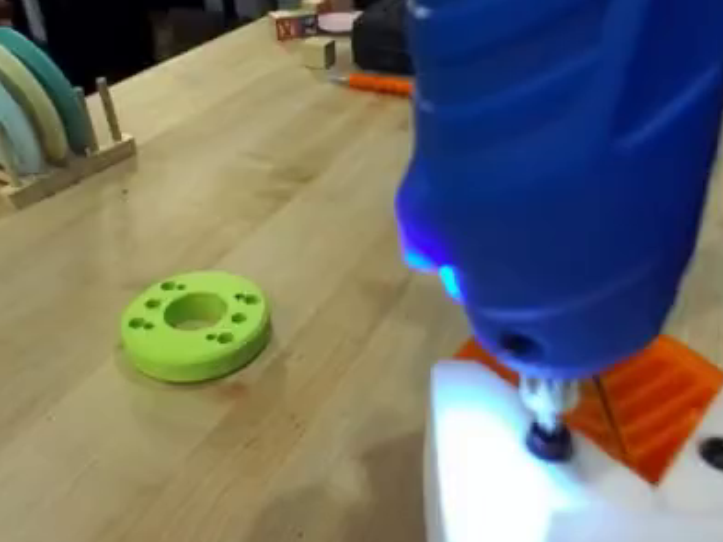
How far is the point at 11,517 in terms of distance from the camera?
330mm

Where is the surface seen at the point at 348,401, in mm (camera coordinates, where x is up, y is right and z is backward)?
(-75, -7, -386)

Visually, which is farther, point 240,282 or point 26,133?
point 26,133

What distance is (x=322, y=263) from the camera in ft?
1.630

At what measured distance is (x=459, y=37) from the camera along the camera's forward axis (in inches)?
4.20

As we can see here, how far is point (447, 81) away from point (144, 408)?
32.4 cm

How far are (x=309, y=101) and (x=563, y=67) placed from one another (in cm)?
67.1

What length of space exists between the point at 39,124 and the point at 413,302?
0.332 meters

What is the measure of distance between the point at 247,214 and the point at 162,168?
0.392ft

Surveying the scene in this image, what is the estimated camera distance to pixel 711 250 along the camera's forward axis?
1.661 ft

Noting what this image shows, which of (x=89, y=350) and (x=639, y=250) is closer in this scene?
(x=639, y=250)

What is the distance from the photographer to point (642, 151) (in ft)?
0.339

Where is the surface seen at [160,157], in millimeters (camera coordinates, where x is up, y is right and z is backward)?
(106, -186, -638)

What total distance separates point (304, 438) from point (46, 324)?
0.649 feet

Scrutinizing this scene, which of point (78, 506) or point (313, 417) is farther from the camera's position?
point (313, 417)

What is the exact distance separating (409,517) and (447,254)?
0.763 ft

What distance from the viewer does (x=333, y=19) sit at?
957 mm

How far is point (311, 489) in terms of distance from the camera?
338 mm

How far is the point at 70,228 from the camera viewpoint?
538 mm

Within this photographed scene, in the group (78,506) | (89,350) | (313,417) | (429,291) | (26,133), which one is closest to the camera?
(78,506)

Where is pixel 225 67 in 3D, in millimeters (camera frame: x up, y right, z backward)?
(252, -167, -841)

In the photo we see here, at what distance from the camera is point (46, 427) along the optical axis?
1.233 ft

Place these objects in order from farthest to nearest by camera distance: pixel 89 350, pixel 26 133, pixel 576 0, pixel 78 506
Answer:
1. pixel 26 133
2. pixel 89 350
3. pixel 78 506
4. pixel 576 0
